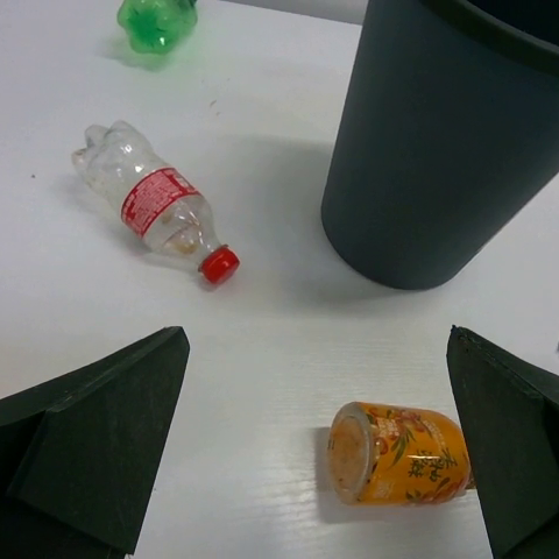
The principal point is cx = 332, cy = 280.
the fingertips are the origin. camera axes are x right, y down, z forward. where is the orange bottle, in mm?
(44, 87, 126)
